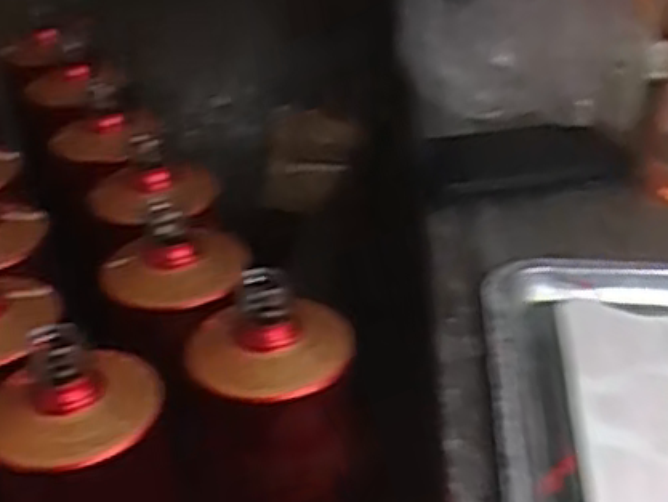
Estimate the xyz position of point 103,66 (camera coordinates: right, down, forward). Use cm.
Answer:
(-17.9, -14.3, 74.0)

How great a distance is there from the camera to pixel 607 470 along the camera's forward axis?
436 millimetres

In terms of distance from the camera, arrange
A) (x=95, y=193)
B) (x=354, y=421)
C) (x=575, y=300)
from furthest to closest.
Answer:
1. (x=95, y=193)
2. (x=575, y=300)
3. (x=354, y=421)

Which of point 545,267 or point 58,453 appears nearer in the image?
point 58,453

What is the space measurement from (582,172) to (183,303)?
305mm

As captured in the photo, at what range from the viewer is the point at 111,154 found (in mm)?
660

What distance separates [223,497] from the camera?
1.485 feet

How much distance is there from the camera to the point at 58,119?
720 millimetres

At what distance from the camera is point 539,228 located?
0.632 metres

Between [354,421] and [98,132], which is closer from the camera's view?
[354,421]

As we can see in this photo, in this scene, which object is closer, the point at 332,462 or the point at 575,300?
the point at 332,462

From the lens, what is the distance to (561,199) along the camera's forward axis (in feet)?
2.113

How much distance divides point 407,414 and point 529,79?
1.170ft

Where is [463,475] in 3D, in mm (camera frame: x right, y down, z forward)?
(60, 103, 428)

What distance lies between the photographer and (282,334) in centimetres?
45.5

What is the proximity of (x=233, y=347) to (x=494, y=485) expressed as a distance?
5.49 inches

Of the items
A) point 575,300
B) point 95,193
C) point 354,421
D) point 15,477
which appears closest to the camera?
point 15,477

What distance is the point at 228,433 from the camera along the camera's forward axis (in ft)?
1.405

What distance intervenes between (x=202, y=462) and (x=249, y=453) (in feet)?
0.072

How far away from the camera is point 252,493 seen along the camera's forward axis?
0.457 meters

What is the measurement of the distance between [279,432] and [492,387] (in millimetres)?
107

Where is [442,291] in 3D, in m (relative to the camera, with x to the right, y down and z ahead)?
(0.067, 0.025, 0.578)

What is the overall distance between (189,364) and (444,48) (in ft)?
1.542
